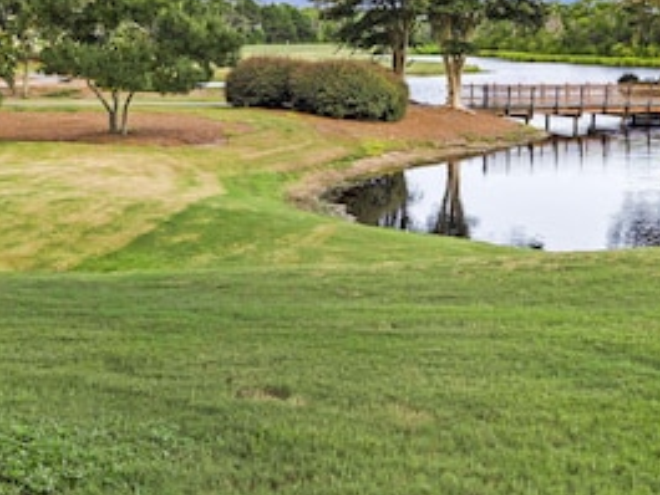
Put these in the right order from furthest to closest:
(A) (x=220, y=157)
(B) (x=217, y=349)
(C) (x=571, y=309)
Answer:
(A) (x=220, y=157) → (C) (x=571, y=309) → (B) (x=217, y=349)

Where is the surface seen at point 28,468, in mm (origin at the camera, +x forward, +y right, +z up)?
(5108, -1350, -986)

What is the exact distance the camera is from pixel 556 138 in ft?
143

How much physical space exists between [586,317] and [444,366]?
7.38 ft

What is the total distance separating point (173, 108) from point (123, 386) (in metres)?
34.5

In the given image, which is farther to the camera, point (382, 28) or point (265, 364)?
point (382, 28)

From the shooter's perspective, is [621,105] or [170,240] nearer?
[170,240]

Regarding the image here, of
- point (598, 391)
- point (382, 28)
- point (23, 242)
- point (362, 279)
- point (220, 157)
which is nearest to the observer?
point (598, 391)

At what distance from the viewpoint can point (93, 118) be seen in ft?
117

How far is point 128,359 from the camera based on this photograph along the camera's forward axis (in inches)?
299

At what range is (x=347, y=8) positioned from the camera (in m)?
47.5

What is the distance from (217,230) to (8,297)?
908 cm

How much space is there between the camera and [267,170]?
94.6 ft

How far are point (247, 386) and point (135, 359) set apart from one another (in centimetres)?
126

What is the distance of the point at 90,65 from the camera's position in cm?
3002

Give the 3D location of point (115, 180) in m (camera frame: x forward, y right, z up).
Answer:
(23.47, -4.63, 1.52)

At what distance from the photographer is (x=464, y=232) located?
74.6 ft

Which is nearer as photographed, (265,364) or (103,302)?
(265,364)

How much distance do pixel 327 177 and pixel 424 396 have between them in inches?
947

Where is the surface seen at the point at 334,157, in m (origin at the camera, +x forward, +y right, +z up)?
(32.43, 0.17, 2.80)

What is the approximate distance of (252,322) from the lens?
894cm

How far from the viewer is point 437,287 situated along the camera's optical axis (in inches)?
429

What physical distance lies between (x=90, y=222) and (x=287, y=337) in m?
12.5
